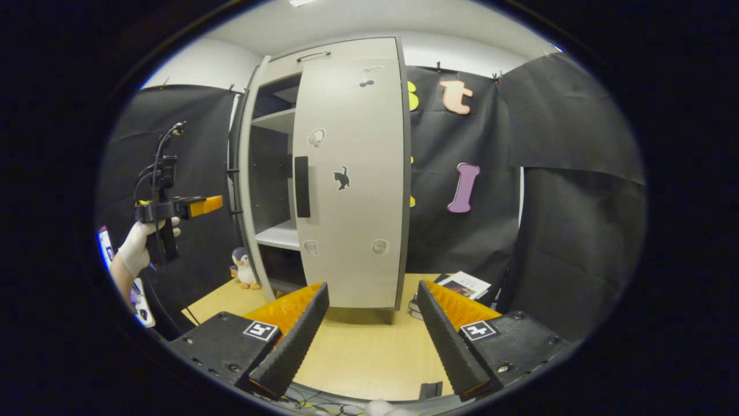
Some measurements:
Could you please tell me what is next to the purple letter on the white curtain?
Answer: The purple letter is actually on a black curtain, with an orange letter t above it.
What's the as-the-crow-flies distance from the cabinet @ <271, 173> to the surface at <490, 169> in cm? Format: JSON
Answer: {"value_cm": 105.5}
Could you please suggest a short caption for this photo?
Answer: Gripper facing a partly open cabinet
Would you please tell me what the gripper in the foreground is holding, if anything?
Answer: The gripper isn't holding anything; its jaws are open and empty.
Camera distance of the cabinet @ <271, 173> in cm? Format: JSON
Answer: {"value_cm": 63.4}
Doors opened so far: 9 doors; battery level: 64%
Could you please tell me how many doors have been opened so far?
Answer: So far, 9 doors have been opened.
